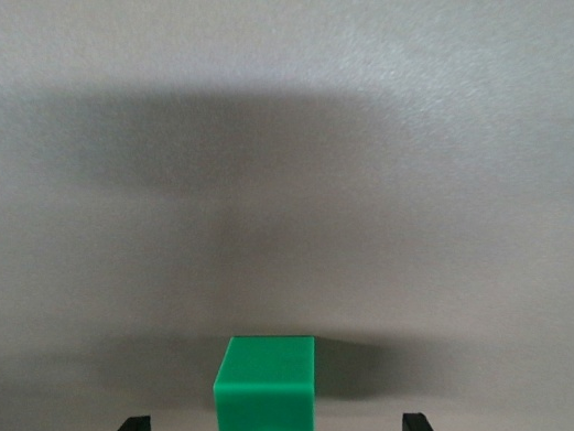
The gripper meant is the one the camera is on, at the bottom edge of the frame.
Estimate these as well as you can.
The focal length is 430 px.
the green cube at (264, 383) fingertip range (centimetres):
2.7
